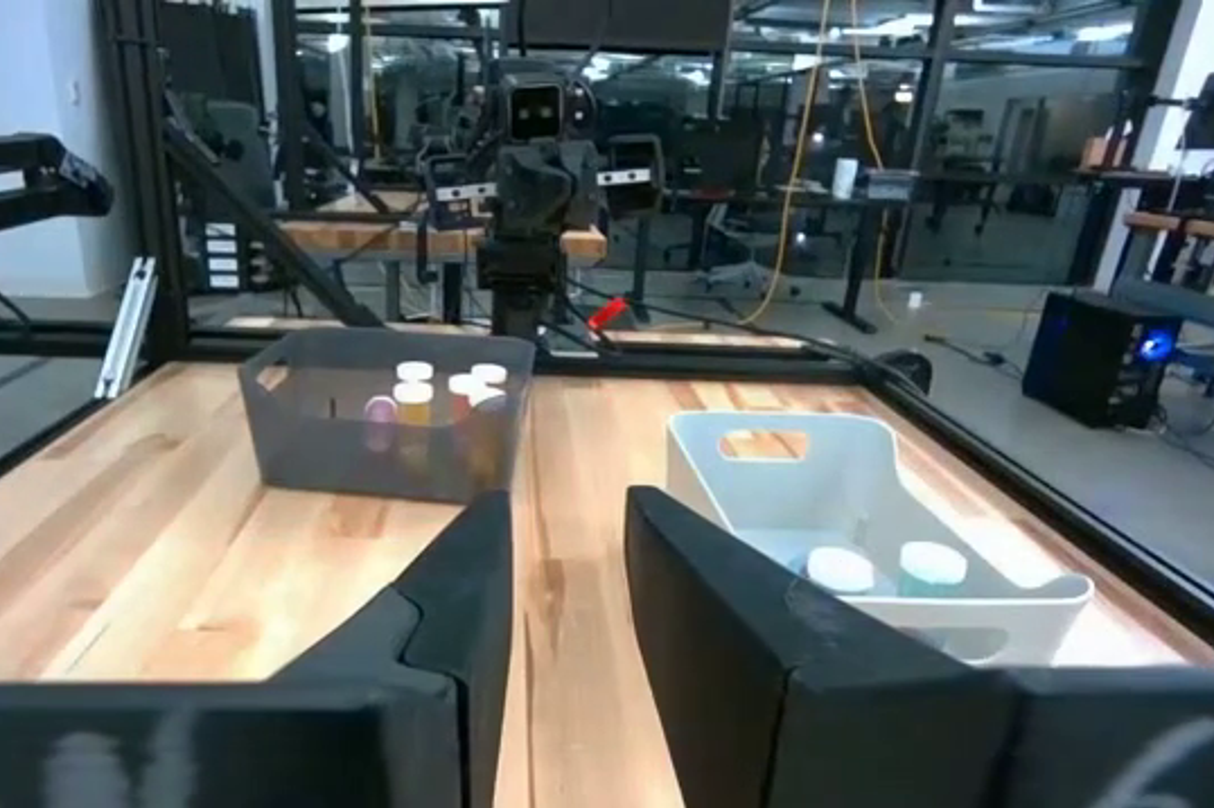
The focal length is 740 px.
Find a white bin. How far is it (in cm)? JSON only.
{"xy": [824, 499], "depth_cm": 45.7}
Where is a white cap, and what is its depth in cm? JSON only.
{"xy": [930, 560], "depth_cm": 32.8}
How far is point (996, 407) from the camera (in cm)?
309.8
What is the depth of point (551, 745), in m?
0.299
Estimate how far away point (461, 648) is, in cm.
6.3
